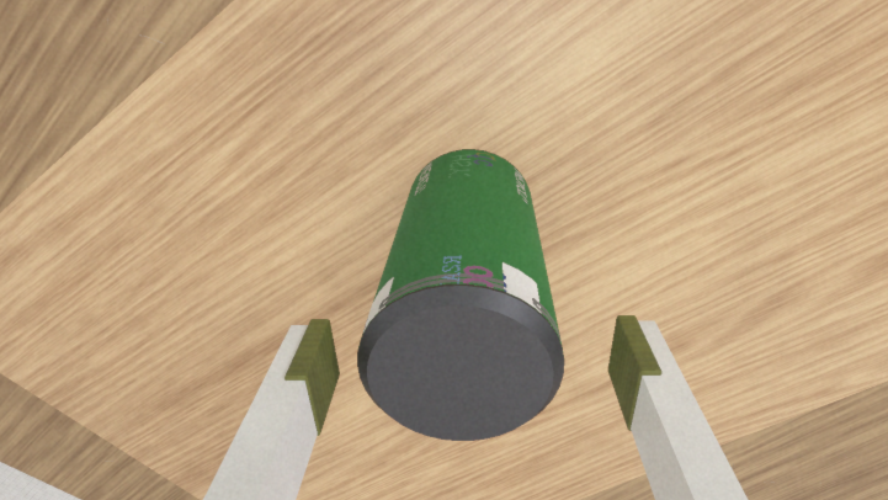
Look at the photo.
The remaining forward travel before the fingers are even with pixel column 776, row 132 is 10.2 centimetres.
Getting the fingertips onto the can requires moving 0.3 centimetres to the left, 3.0 centimetres up and 1.6 centimetres back.
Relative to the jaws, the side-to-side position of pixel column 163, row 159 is 16.1 centimetres to the left.
